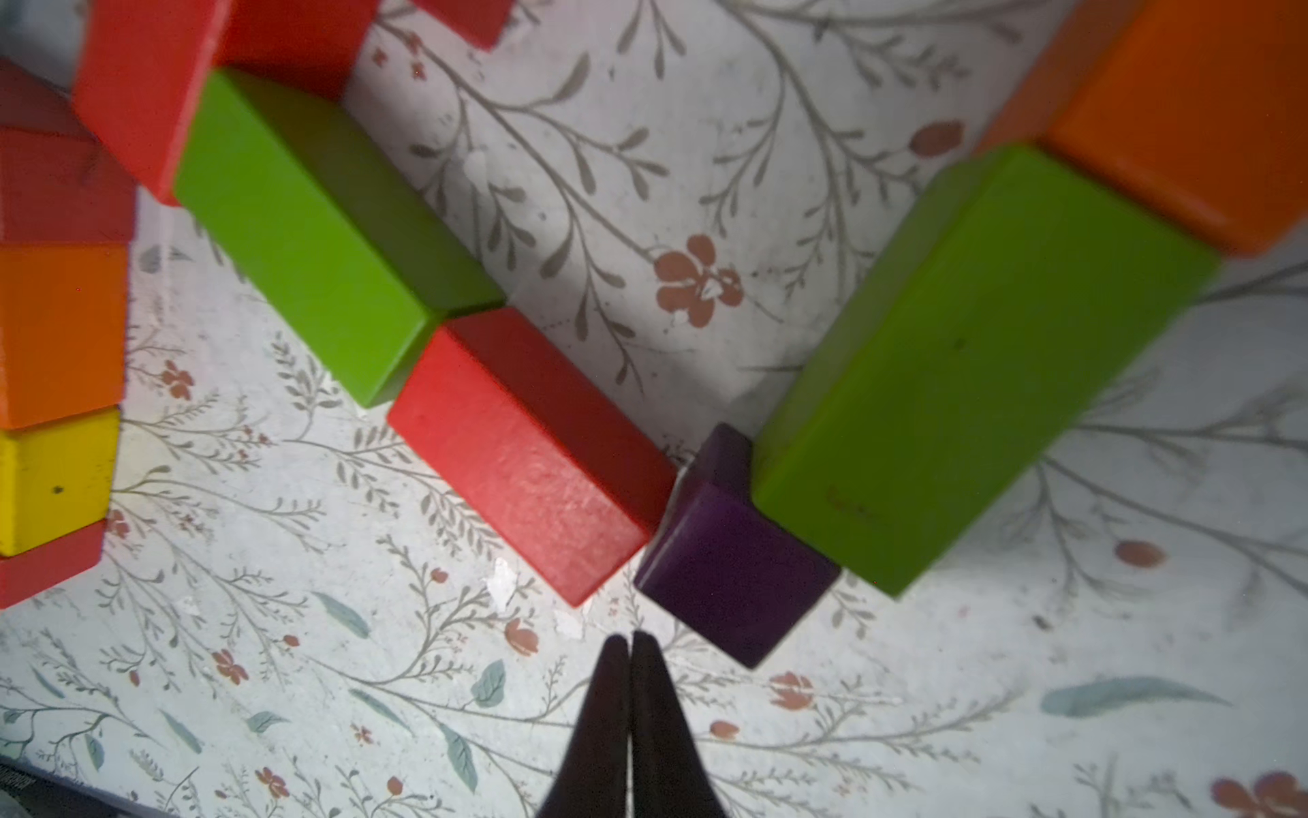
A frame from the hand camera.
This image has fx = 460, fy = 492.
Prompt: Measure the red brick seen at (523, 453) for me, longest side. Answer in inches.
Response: 2.2 in

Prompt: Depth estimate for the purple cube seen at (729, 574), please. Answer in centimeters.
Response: 8.8 cm

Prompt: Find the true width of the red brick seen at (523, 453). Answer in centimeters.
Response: 3.7 cm

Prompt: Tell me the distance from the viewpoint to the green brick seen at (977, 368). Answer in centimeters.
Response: 6.6 cm

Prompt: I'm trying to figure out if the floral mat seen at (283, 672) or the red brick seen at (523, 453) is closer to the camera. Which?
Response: the red brick

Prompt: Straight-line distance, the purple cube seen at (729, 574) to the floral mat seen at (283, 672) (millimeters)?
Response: 204 mm

